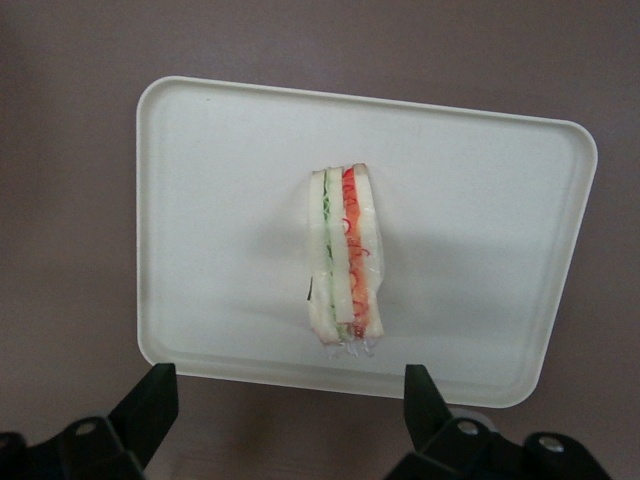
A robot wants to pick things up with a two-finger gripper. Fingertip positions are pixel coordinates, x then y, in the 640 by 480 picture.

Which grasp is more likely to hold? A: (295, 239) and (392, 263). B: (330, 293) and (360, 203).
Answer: A

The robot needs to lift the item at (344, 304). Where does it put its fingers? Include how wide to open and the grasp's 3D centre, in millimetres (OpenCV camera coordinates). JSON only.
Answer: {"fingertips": [[296, 250], [394, 249]], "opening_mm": 80, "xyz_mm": [18, 4, 318]}

